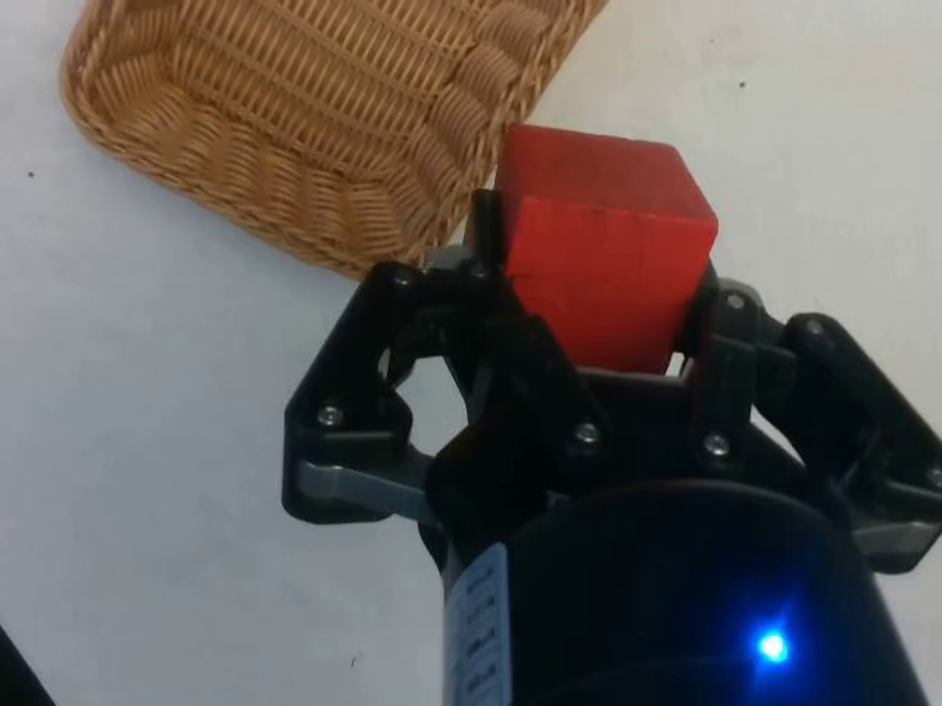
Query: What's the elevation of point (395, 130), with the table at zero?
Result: About 1.6 centimetres.
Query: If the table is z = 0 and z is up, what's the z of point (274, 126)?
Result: About 1.7 centimetres.
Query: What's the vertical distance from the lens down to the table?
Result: About 49.1 centimetres.
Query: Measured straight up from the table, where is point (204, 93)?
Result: About 1.6 centimetres.
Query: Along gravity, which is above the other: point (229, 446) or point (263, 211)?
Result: Point (263, 211).
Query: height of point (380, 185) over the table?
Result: About 1.5 centimetres.
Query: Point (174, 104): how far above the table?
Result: About 2.4 centimetres.
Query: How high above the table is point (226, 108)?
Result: About 1.6 centimetres.
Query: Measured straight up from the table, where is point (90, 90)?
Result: About 6.4 centimetres.
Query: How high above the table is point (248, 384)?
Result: About 0.0 centimetres.
